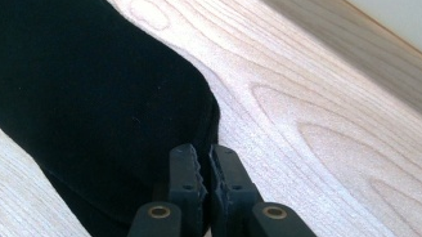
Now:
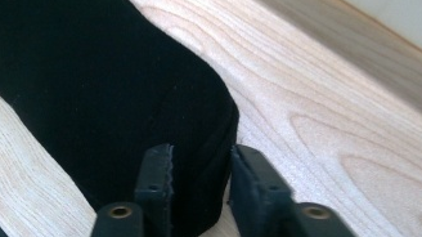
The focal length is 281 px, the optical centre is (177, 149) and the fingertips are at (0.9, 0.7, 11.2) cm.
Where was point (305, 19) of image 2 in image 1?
out of view
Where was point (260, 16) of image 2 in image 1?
out of view
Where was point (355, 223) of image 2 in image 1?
[311, 187]
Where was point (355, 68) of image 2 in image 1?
[315, 40]
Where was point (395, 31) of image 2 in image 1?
[352, 3]
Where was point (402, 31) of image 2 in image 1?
[357, 3]
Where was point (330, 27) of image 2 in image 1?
[291, 0]
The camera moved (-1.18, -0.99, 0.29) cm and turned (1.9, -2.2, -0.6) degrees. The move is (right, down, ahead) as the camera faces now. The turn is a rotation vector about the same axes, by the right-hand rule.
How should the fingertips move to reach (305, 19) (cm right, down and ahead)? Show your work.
Same point in image 1: out of view, so can't triangulate
Depth ≈ 14.0 cm
Right of the camera = (x - centre x) × depth / focal length = (305 - 177) × 14.0 / 281 = 6.4 cm
Down from the camera = (y - centre y) × depth / focal length = (19 - 149) × 14.0 / 281 = -6.5 cm
Offset = (right, down, depth) - fingertips = (6.4, -6.5, 14.0) - (0.9, 0.7, 11.2) = (5.5, -7.2, 2.8) cm
If I closed now, would that point be between the fingertips? no
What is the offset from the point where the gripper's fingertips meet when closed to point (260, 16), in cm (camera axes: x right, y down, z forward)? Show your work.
Same point in image 1: out of view, so can't triangulate
Depth ≈ 14.3 cm
Right of the camera = (x - centre x) × depth / focal length = (260 - 177) × 14.3 / 281 = 4.2 cm
Down from the camera = (y - centre y) × depth / focal length = (16 - 149) × 14.3 / 281 = -6.8 cm
Offset = (right, down, depth) - fingertips = (4.2, -6.8, 14.3) - (0.9, 0.7, 11.2) = (3.3, -7.5, 3.1) cm
If I closed now, would that point be between the fingertips? no
